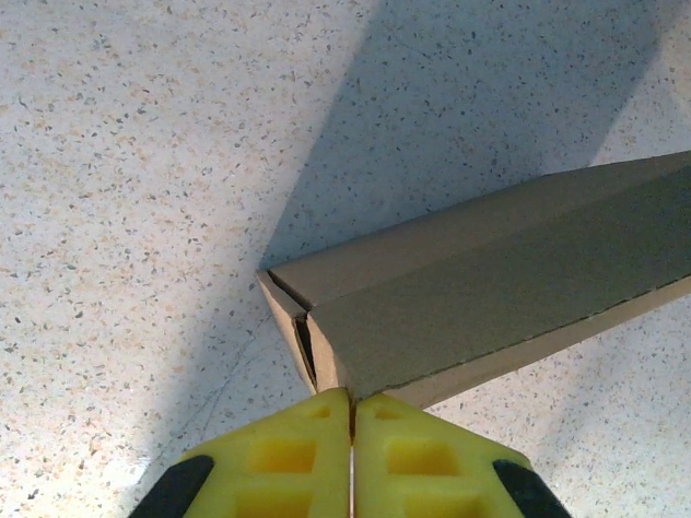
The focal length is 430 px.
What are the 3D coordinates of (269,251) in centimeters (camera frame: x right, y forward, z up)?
(-4.5, 25.1, 0.4)

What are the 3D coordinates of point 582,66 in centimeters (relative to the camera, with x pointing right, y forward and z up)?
(16.9, 29.9, 13.7)

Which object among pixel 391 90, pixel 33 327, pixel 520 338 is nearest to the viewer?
pixel 520 338

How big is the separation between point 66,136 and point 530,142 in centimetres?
28.4

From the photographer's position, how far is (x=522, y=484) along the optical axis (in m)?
0.057

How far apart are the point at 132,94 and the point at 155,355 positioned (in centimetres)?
14.4

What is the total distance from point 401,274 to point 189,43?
18.8 centimetres

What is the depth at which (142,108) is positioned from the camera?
230mm

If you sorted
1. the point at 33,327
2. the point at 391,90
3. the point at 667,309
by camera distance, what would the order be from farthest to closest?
the point at 667,309, the point at 391,90, the point at 33,327

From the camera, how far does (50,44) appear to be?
21.8 cm

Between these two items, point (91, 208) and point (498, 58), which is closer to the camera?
point (91, 208)

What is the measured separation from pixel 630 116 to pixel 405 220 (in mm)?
196

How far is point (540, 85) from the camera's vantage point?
0.292 meters

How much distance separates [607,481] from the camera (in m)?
0.321

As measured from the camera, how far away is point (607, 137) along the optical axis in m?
0.308

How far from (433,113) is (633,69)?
168 mm

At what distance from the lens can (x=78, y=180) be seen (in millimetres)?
224

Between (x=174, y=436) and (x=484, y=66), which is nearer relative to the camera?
(x=174, y=436)

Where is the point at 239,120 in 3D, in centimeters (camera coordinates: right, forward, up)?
(-6.0, 24.3, 7.9)

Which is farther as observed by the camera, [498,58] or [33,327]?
[498,58]

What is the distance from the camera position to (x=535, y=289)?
12.0 cm

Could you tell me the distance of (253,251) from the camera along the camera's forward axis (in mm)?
248

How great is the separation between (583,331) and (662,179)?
85mm
